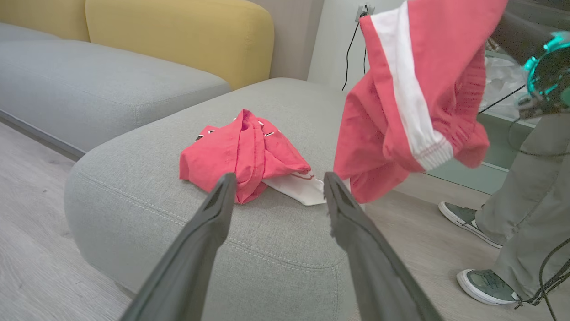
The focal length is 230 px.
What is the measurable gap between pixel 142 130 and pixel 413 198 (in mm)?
1119

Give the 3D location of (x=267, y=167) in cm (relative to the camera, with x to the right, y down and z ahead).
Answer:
(-2.7, 1.1, 33.7)

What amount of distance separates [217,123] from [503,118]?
138.7 centimetres

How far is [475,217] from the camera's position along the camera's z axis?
887mm

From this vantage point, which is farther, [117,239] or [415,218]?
[415,218]

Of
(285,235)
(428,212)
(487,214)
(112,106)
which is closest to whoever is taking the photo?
(285,235)

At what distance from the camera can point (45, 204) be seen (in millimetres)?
672

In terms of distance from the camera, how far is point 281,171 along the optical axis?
0.34m

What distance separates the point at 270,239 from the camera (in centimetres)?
32.8

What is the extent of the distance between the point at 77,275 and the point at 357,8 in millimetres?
1592

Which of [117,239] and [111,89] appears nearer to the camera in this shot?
[117,239]

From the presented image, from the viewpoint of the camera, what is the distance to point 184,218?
0.33 meters

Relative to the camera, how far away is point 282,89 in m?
0.97

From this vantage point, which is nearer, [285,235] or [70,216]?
[285,235]

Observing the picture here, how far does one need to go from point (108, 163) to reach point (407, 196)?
1.14 meters

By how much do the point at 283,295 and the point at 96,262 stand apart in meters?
0.39

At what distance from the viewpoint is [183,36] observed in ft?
3.50

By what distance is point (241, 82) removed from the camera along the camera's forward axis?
1073 millimetres

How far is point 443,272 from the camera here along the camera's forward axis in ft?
2.36

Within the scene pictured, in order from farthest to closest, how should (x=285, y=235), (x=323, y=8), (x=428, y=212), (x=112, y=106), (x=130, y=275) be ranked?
(x=323, y=8)
(x=428, y=212)
(x=112, y=106)
(x=130, y=275)
(x=285, y=235)

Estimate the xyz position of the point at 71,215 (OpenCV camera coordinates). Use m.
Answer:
(-0.395, 0.102, 0.401)

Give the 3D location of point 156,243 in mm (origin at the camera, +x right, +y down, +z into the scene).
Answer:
(-196, 126, 338)

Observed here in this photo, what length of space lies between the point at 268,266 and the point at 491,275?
78.4 centimetres
